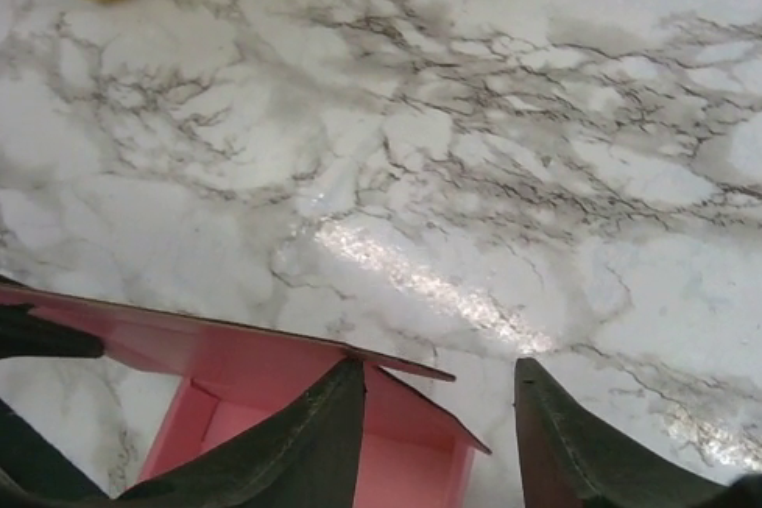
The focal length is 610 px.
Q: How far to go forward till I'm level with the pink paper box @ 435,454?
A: about 0.029 m
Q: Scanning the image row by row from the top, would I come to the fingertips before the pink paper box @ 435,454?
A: yes
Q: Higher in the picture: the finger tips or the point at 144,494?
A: the finger tips
